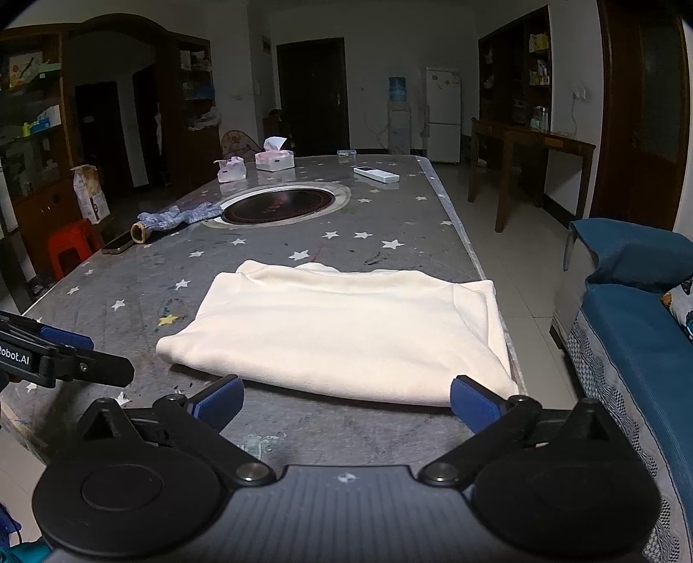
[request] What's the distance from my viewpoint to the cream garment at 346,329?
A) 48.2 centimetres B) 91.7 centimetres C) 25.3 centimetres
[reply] C
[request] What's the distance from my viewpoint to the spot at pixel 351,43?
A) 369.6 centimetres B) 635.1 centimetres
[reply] A
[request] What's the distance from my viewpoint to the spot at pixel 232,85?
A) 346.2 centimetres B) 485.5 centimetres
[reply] A
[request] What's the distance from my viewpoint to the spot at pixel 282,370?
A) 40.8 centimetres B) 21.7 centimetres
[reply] B
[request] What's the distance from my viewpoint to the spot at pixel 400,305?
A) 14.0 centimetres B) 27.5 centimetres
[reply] B
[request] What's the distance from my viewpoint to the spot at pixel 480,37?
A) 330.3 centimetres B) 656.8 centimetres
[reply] A
